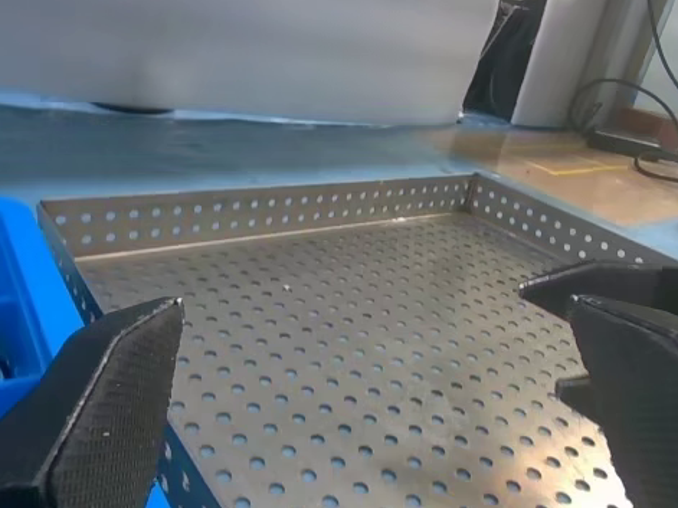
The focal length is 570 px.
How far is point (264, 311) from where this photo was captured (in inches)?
12.89

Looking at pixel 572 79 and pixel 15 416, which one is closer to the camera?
pixel 15 416

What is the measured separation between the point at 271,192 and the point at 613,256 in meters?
0.281

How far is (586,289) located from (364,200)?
0.279 m

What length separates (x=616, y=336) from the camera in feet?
0.304

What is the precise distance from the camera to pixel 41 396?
0.218 ft

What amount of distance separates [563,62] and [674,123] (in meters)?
0.238

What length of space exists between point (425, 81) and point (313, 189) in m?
0.541

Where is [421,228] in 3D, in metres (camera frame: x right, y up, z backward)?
(0.074, 0.023, -0.515)

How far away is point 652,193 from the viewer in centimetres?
79.6

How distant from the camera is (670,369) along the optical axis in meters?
0.078

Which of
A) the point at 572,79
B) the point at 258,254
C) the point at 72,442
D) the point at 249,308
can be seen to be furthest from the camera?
the point at 572,79

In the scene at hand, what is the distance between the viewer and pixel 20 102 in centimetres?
63.8

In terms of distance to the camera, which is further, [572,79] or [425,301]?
[572,79]

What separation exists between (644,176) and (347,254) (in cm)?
67.1

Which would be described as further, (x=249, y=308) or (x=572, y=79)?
(x=572, y=79)

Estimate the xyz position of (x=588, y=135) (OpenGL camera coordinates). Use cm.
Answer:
(47.3, 22.4, -109.0)

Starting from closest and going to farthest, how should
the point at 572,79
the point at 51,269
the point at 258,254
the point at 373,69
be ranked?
the point at 51,269, the point at 258,254, the point at 373,69, the point at 572,79

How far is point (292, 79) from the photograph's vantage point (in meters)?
0.780

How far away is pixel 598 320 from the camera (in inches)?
3.89

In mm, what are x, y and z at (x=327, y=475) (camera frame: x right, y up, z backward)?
(-4, -87, -220)

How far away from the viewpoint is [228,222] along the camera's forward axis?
1.337 feet

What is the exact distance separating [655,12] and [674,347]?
126.4 cm
